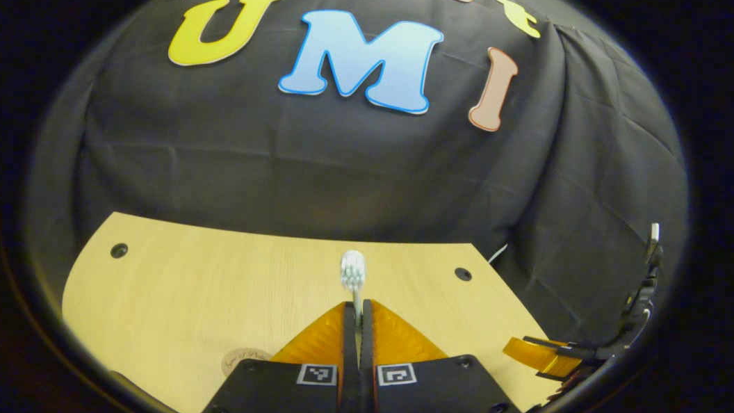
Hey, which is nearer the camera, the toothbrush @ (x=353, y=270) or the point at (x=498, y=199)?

the toothbrush @ (x=353, y=270)

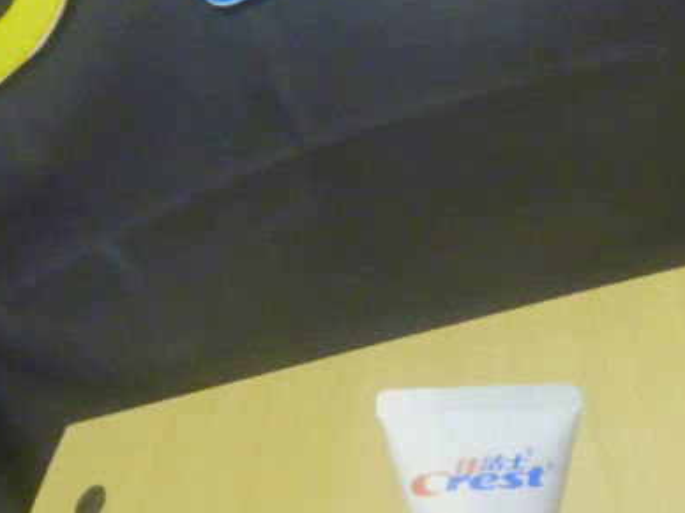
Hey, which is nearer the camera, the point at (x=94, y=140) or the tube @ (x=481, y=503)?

the tube @ (x=481, y=503)

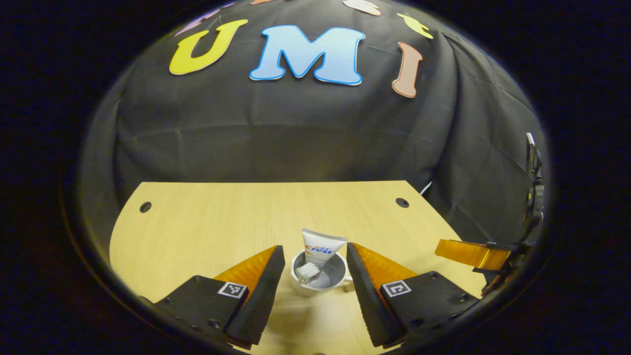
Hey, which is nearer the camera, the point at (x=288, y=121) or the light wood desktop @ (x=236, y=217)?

the light wood desktop @ (x=236, y=217)

